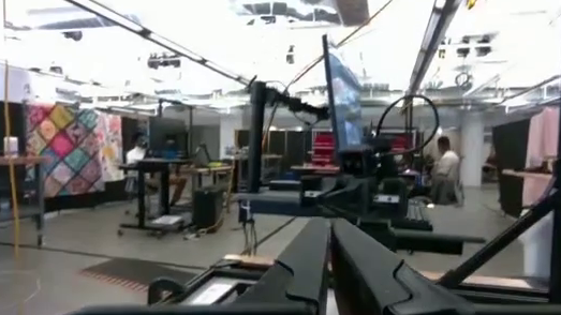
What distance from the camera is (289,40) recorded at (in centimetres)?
463.4

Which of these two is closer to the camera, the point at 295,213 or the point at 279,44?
the point at 295,213

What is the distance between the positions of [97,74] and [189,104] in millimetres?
1484

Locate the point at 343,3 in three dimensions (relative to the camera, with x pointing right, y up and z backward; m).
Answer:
(0.658, 1.592, -3.625)

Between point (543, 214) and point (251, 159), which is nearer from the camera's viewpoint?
point (543, 214)

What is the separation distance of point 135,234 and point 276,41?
3.043m

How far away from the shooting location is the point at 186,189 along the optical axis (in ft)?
17.888

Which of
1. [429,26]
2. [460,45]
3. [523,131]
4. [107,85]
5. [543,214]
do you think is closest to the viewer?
[543,214]

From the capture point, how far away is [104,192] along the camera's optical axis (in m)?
5.874

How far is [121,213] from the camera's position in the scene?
5.375 m

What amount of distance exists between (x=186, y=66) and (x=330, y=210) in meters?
5.397

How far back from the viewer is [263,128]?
4.139ft

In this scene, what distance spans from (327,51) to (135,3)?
130.16 inches

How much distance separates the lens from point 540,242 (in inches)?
109.95

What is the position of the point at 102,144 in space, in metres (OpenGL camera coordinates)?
(-2.977, 0.220, -5.964)

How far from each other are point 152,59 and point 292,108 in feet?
15.720

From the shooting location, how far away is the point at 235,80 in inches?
213.17

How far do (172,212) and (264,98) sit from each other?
4050 mm

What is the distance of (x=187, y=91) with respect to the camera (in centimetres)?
560.6

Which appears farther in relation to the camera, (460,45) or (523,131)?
(460,45)

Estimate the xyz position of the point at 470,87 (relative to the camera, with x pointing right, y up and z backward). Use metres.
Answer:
(2.676, 0.992, -4.788)

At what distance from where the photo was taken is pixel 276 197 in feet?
3.832

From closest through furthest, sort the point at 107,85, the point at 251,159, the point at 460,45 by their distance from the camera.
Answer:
the point at 251,159, the point at 460,45, the point at 107,85
